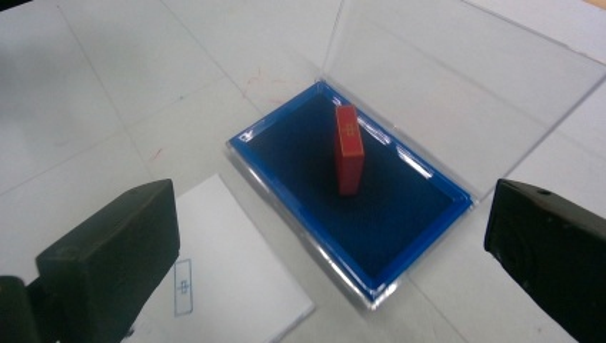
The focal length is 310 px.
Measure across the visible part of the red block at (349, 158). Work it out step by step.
Real size ≈ 5.0 cm
Opposite edges: (349, 106), (349, 195)
Size in pixels = 195 - 106 = 89 px
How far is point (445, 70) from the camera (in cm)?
19.0
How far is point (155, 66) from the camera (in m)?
0.277
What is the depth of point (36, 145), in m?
0.241
